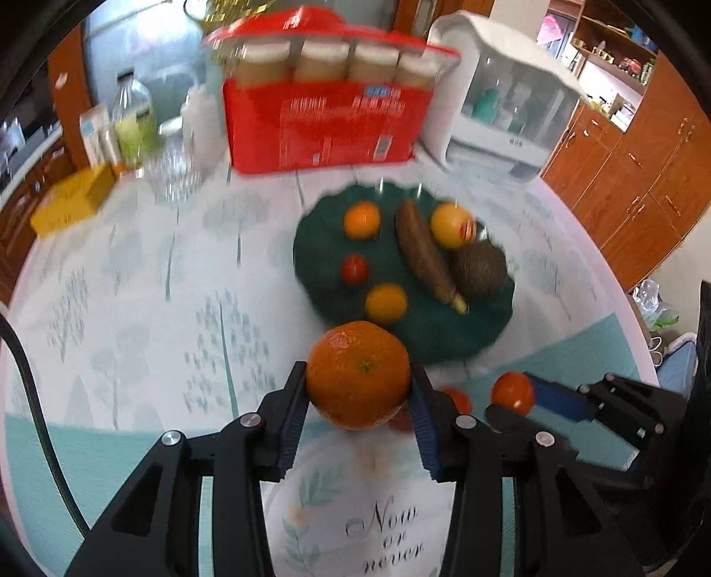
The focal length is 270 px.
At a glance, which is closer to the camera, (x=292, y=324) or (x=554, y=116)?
(x=292, y=324)

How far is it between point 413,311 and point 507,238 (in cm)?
22.1

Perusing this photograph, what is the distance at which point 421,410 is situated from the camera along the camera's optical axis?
0.087 m

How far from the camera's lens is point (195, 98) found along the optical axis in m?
0.263

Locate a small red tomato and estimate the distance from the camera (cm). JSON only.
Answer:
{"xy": [355, 267], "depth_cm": 24.7}

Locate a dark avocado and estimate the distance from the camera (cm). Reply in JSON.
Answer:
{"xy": [479, 271], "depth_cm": 23.5}

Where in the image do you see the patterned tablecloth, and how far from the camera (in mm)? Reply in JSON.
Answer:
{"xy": [134, 287], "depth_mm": 227}

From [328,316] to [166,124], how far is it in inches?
17.26

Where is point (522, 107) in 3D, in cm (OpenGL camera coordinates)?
(28.6, 32.9, -31.0)

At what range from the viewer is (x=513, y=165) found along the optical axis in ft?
1.380

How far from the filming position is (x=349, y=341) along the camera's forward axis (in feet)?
0.339

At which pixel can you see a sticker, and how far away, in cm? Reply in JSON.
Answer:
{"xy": [467, 228], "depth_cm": 27.7}

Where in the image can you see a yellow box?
(73, 200)

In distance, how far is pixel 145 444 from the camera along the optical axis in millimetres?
156

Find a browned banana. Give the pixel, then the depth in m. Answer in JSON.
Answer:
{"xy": [425, 253], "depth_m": 0.249}

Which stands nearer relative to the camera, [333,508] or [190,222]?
[333,508]

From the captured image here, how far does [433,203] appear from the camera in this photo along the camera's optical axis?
12.96 inches

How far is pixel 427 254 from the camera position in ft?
0.815

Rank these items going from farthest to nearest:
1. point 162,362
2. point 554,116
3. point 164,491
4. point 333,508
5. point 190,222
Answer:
1. point 554,116
2. point 190,222
3. point 162,362
4. point 333,508
5. point 164,491

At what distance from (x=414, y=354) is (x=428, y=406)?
139 mm

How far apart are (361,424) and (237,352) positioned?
0.507 ft

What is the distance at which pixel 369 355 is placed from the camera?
0.100 meters

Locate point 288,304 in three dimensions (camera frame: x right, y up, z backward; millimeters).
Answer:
(-60, -3, -248)
